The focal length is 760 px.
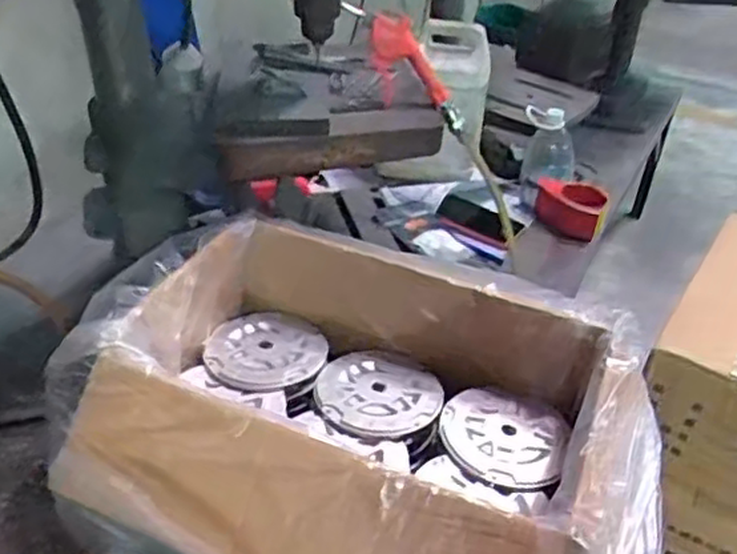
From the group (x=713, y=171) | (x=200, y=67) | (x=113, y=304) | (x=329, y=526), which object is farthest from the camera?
(x=713, y=171)

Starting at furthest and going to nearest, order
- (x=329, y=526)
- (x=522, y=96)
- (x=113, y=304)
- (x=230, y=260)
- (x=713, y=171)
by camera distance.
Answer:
1. (x=713, y=171)
2. (x=522, y=96)
3. (x=230, y=260)
4. (x=113, y=304)
5. (x=329, y=526)

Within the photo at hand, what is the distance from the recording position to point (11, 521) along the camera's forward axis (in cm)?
79.1

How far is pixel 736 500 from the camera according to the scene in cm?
108.2

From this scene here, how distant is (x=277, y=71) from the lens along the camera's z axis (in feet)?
2.935

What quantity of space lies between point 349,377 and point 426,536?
27.6cm

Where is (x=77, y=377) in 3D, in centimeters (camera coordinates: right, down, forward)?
(-26.1, 9.0, 67.9)

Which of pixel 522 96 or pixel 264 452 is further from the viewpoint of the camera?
pixel 522 96

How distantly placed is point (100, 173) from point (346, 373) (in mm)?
406

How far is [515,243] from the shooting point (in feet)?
3.846

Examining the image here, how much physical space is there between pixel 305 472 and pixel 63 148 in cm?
101.3

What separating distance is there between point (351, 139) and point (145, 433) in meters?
0.377

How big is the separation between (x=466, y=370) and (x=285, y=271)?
234mm

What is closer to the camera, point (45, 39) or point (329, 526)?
point (329, 526)

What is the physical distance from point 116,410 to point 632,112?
1517mm

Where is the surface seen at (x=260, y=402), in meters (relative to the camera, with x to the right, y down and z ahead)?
(-0.115, 0.133, 0.800)

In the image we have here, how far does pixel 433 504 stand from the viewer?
0.574 metres

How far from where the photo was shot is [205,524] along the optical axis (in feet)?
2.013

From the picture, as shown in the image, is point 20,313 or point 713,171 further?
point 713,171

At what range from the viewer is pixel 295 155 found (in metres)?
0.840

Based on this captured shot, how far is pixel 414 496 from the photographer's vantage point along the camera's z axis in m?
0.576

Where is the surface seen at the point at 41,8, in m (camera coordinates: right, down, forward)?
(-0.489, -0.401, 1.130)

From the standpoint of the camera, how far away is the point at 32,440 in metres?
0.851
